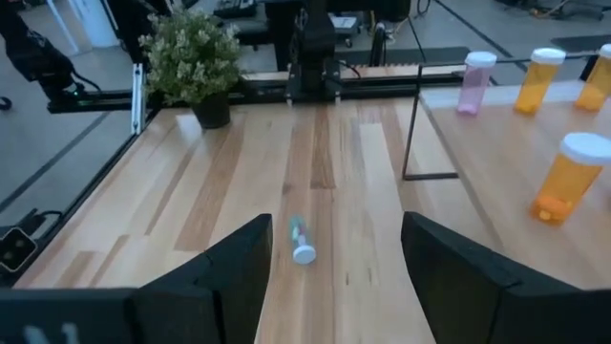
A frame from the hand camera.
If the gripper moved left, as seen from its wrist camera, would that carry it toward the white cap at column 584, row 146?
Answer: no
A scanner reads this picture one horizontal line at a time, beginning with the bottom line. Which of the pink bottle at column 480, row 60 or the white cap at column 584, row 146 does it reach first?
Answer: the white cap
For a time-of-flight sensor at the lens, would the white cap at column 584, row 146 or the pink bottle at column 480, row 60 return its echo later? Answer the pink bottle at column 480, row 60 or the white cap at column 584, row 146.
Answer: the pink bottle
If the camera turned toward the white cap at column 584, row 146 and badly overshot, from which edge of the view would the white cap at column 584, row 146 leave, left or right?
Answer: left
